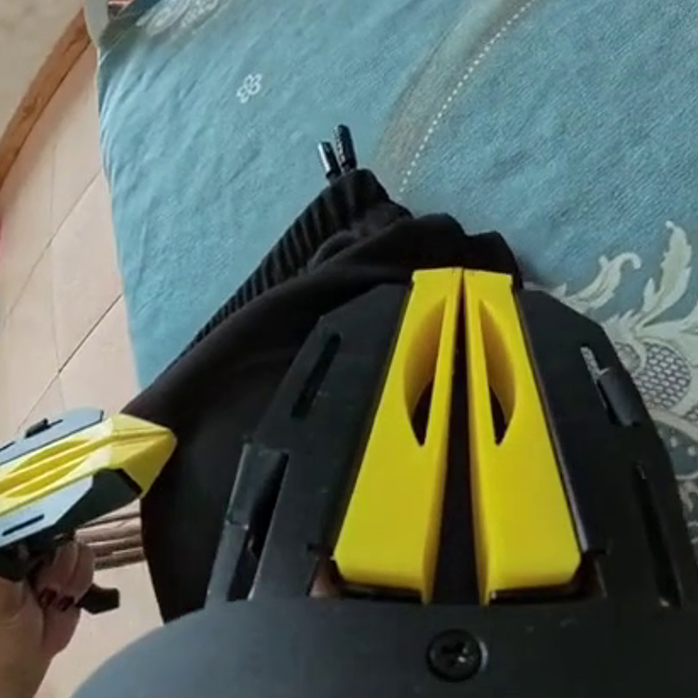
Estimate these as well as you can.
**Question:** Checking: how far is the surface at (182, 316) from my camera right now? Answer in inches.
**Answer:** 13.9 in

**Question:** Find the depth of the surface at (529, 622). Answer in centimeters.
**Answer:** 4.9 cm

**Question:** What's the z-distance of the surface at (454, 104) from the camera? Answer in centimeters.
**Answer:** 23.9 cm

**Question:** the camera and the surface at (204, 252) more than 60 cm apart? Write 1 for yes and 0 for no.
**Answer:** 0

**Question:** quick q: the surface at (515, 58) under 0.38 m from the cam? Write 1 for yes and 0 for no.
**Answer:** 1

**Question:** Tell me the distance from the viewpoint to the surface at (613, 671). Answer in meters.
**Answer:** 0.043 m

